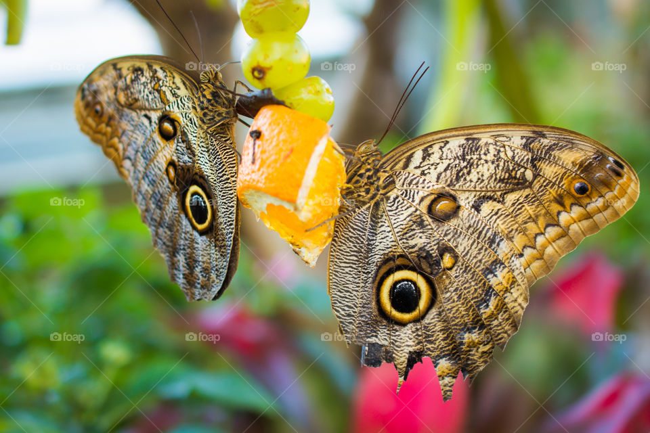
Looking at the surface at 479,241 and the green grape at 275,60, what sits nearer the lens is the green grape at 275,60.
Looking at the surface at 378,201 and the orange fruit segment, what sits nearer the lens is the orange fruit segment.
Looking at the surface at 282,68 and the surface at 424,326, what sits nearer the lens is the surface at 282,68.
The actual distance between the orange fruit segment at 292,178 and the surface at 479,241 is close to three inches.
